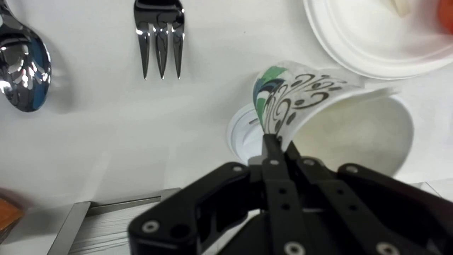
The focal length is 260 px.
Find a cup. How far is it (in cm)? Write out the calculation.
Location: (345, 121)
Endpoints: (253, 100), (412, 142)
Span in pixels = sqrt((412 - 253)**2 + (142 - 100)**2) = 164 px
Actual span ~ 11.8 cm
Depth = focal length * actual span / span in pixels = 260 * 11.8 / 164 = 18.7 cm
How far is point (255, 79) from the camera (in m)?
0.258
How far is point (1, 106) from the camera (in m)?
0.259
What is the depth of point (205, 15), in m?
0.231
